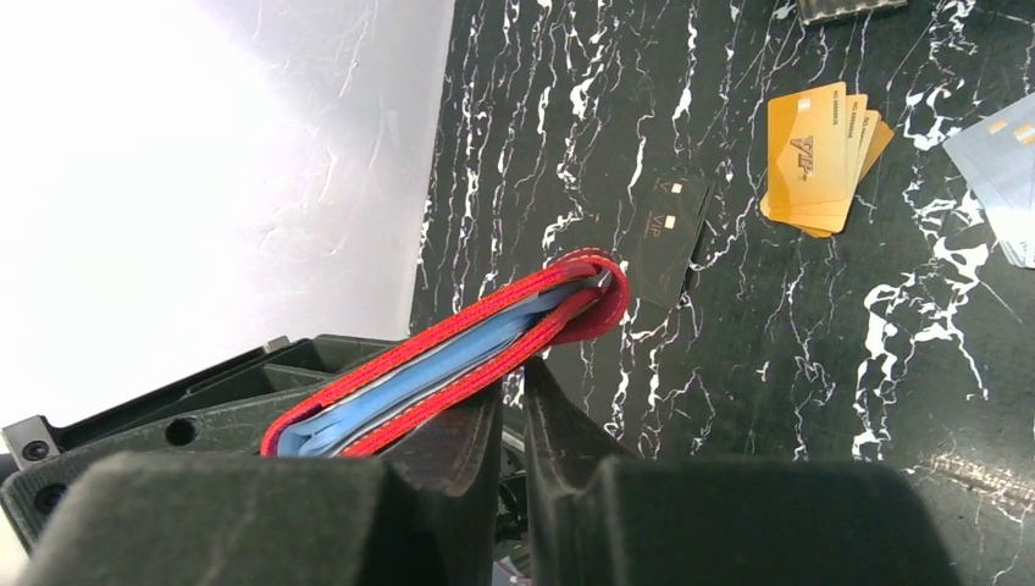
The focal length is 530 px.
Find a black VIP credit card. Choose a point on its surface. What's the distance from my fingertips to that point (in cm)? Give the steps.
Where the fingertips would meet: at (511, 366), depth ≈ 14.9 cm
Black VIP credit card: at (659, 243), depth ≈ 48.6 cm
Ahead = object depth − fingertip depth = 48.6 − 14.9 = 33.7 cm
Right of the fingertips ≈ 13.1 cm
Down from the fingertips ≈ -6.9 cm
Distance = √(ahead² + right² + down²) = √(33.7² + 13.1² + (-6.9)²) = 36.8 cm
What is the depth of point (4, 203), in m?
0.47
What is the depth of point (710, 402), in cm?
45.3
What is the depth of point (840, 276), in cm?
38.5
